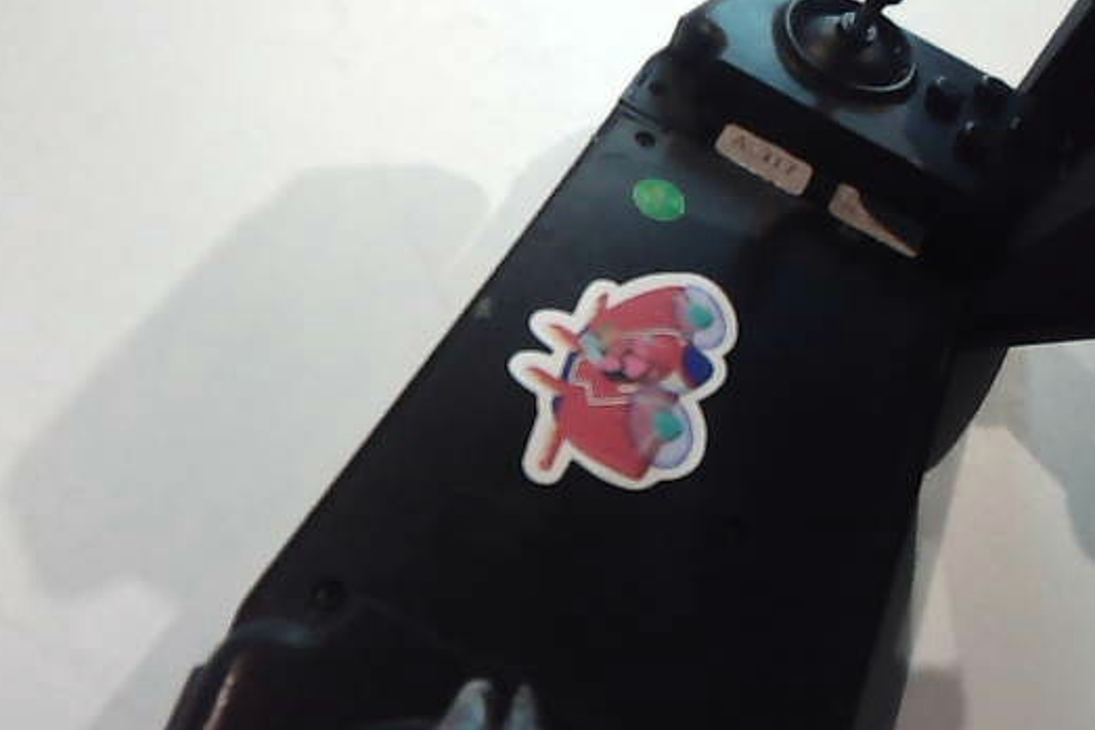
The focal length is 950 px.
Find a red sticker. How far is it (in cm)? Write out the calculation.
Pixel: (624, 379)
Edges: (516, 381), (723, 381)
Size in the image = 723 - 516 = 207 px
True size: about 3.5 cm
Distance from the camera = focal length * true size / size in the image = 950 * 3.5 / 207 = 16.1 cm
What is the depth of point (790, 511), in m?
0.15
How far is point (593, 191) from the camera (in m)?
0.17
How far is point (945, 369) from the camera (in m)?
0.17
